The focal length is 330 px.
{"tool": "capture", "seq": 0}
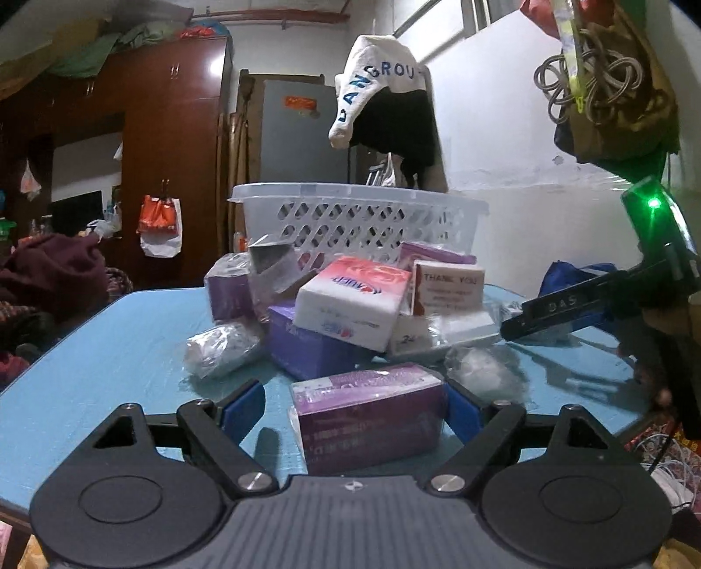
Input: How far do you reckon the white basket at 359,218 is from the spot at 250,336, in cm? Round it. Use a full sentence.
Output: The spot at 250,336 lies at a distance from the white basket at 359,218 of about 17 centimeters.
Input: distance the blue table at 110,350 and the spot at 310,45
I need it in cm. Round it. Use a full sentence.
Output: From the blue table at 110,350 to the spot at 310,45 it is 338 centimeters.
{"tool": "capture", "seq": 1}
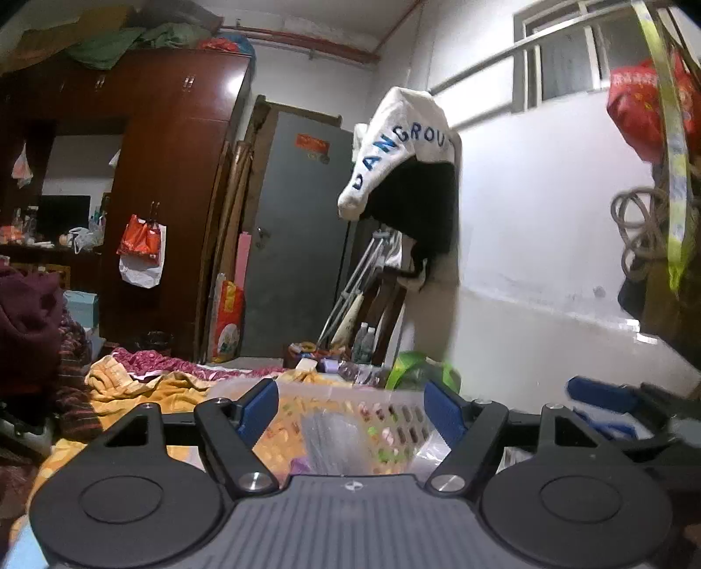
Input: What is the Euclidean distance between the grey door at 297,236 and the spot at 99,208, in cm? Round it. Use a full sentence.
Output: The Euclidean distance from the grey door at 297,236 to the spot at 99,208 measures 182 centimeters.
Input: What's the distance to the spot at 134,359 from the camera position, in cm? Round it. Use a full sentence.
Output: From the lens, the spot at 134,359 is about 97 centimeters away.
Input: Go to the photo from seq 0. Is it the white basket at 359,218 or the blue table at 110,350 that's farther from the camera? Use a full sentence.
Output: Of the two, the white basket at 359,218 and the blue table at 110,350, the farther is the white basket.
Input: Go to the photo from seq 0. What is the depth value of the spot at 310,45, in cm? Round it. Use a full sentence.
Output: The spot at 310,45 is at a depth of 236 centimeters.
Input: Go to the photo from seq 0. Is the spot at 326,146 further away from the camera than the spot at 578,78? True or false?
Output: true
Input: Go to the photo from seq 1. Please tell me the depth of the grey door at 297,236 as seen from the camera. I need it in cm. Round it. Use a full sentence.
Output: From where the picture was taken, the grey door at 297,236 is about 254 centimeters away.
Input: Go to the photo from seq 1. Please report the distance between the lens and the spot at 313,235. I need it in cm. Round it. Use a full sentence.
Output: The picture puts the spot at 313,235 at a depth of 258 centimeters.
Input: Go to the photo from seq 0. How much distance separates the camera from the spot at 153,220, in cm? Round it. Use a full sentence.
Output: The picture puts the spot at 153,220 at a depth of 197 centimeters.
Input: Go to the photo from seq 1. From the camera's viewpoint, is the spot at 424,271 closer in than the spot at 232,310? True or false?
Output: true
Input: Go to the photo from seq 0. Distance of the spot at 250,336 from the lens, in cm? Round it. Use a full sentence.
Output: From the look of it, the spot at 250,336 is 20 centimeters from the camera.
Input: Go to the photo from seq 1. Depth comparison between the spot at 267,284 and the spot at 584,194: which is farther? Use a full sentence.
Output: Depth comparison of the spot at 267,284 and the spot at 584,194: the farther is the spot at 267,284.
